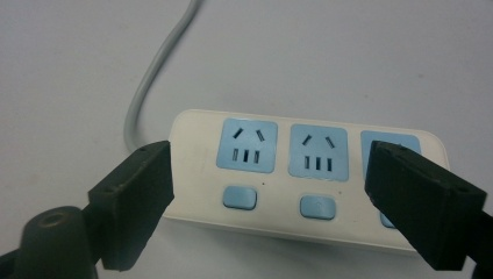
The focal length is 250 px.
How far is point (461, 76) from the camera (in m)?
0.206
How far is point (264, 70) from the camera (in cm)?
21.7
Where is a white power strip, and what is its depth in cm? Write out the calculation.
Location: (269, 171)
Endpoints: (300, 238), (312, 120)
Size in the image = √((312 − 300)² + (238 − 120)²) = 119 px
Real size ≈ 7.1 cm
Distance = focal length × real size / size in the image = 250 × 7.1 / 119 = 14.9 cm
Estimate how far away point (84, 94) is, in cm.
21.4
